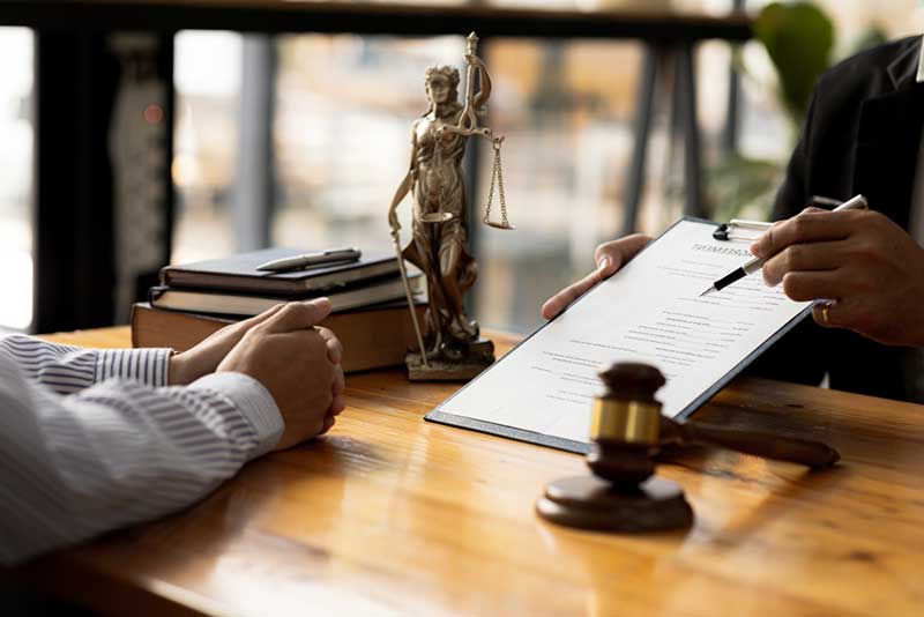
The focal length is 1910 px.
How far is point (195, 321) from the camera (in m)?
1.449
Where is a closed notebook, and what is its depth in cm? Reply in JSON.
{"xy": [268, 302], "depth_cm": 144.0}
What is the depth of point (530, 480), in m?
1.197
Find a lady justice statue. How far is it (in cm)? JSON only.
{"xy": [447, 223], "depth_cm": 143.4}
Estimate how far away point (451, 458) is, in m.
1.242
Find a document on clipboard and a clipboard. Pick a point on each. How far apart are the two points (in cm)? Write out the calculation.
Document on clipboard: pixel (630, 333), depth ≈ 137.4 cm
Clipboard: pixel (573, 443), depth ≈ 126.3 cm
Gap across the image ≈ 8.6 cm
Depth gap = 137.4 - 126.3 = 11.1 cm
Total distance = sqrt(gap across the image^2 + depth gap^2) = sqrt(8.6^2 + 11.1^2) = 14.0 cm
